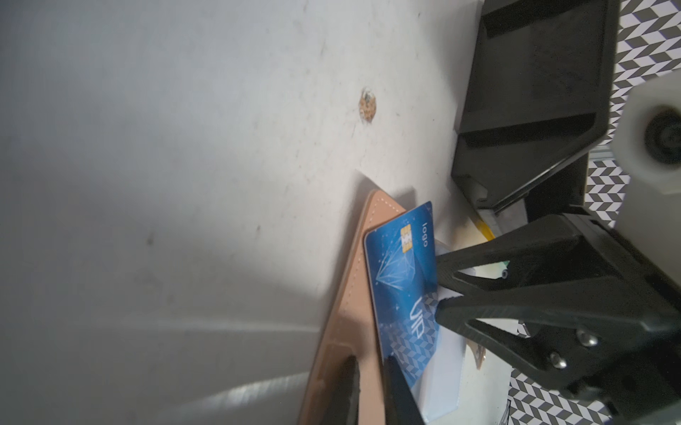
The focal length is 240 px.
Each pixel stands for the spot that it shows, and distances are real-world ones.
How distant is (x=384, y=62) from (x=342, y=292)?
0.301 ft

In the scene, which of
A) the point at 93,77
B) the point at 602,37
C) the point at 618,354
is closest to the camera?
the point at 93,77

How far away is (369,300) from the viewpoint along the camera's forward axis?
103 mm

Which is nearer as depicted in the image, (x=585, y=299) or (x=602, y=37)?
(x=585, y=299)

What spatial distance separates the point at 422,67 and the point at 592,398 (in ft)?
0.615

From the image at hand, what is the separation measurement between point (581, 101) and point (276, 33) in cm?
15.7

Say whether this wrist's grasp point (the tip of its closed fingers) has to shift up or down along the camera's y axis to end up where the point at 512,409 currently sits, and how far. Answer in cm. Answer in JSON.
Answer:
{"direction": "down", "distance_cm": 45.5}

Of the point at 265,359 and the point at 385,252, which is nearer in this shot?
the point at 265,359

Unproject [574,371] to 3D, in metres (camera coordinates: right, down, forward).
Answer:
(0.111, 0.070, 0.122)

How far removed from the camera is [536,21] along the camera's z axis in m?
0.165

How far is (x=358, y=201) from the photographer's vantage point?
96 millimetres

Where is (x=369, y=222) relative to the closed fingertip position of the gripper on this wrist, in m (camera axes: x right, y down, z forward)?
(0.005, -0.052, 0.004)

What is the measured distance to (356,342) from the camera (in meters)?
0.099

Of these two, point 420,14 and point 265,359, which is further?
point 420,14

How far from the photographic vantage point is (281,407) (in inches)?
3.03

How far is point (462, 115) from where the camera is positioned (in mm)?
173

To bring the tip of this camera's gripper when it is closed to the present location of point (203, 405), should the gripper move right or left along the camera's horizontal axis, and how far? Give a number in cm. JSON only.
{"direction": "left", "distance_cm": 3.9}

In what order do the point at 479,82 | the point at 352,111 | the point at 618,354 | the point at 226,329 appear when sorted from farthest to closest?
the point at 479,82 > the point at 618,354 > the point at 352,111 > the point at 226,329

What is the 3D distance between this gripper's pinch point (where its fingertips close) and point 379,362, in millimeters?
21

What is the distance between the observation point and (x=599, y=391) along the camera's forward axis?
0.395ft

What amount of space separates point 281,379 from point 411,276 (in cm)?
6.8

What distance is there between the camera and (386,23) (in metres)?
0.100

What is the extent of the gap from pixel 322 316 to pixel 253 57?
3.04 inches

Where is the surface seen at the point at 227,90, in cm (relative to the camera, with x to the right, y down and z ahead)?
(-3.1, -3.0, 5.6)

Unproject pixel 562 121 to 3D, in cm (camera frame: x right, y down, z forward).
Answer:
(11.4, -5.5, 13.3)

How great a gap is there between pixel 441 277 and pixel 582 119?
4.33 inches

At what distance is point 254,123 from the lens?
2.42 inches
